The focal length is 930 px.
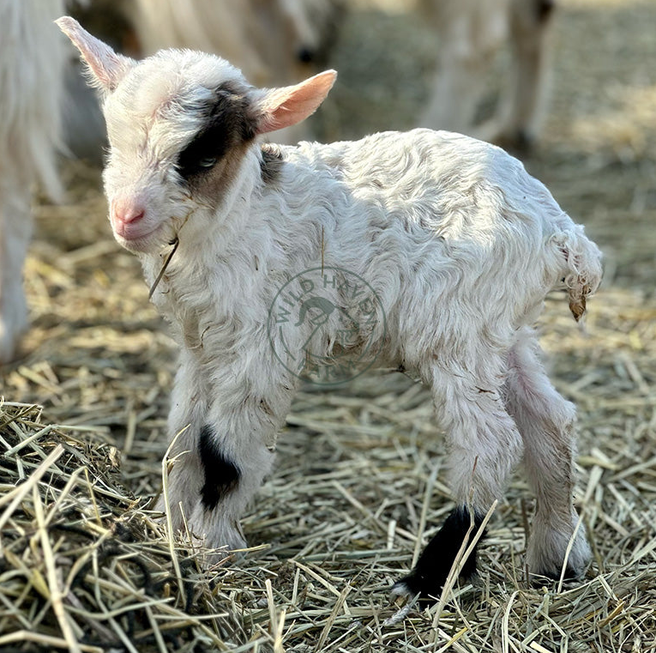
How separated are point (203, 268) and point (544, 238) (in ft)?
2.74

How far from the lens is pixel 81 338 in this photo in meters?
4.15

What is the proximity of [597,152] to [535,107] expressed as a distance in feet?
1.74

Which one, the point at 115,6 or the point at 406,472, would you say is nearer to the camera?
the point at 406,472

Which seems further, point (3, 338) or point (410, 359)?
point (3, 338)

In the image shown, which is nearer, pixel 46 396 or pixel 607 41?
pixel 46 396

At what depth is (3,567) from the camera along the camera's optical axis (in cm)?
173

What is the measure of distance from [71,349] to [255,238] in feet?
6.68

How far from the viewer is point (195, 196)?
2058 mm

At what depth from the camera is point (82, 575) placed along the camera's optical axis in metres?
1.77

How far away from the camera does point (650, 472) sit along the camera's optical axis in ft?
10.2

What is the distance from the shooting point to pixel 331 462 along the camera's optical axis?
3301 millimetres

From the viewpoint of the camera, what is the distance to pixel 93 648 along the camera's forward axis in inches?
64.4

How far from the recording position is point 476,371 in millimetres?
2286

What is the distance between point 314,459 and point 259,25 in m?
2.79

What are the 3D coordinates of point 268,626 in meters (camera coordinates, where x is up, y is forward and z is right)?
(-0.69, 2.13, -0.14)

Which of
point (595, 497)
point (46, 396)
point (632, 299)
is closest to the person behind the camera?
point (595, 497)

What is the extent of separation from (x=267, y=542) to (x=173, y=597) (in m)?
0.82

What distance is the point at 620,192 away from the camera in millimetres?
5830

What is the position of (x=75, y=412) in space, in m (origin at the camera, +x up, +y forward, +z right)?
(-0.32, 3.46, -0.94)

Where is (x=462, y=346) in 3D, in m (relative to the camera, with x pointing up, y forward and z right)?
(-0.05, 2.26, 0.33)

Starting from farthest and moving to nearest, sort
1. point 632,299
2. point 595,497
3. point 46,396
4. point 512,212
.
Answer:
1. point 632,299
2. point 46,396
3. point 595,497
4. point 512,212

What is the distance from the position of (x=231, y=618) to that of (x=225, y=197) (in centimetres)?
94
